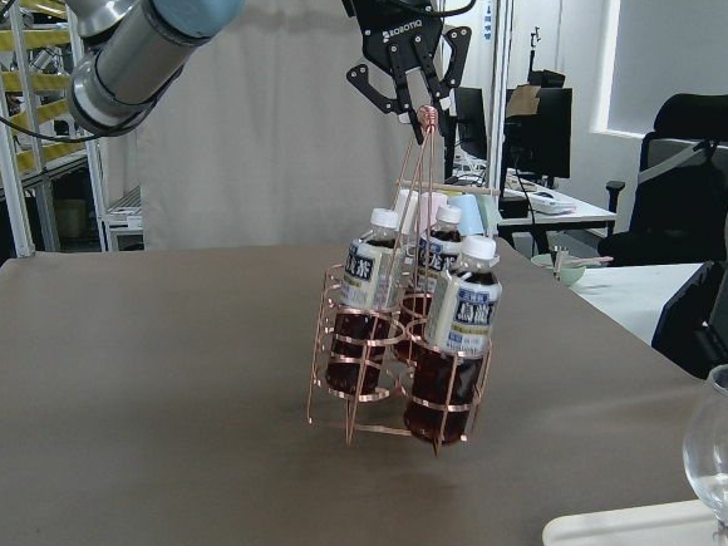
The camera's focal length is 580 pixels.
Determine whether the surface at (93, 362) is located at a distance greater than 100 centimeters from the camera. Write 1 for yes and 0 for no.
0
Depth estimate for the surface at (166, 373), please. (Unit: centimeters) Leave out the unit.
82.4
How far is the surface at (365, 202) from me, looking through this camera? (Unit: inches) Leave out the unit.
81.6
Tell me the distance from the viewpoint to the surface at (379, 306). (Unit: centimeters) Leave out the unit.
59.0
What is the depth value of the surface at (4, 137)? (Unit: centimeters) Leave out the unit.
127.8
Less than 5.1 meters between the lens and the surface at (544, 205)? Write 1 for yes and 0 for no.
1
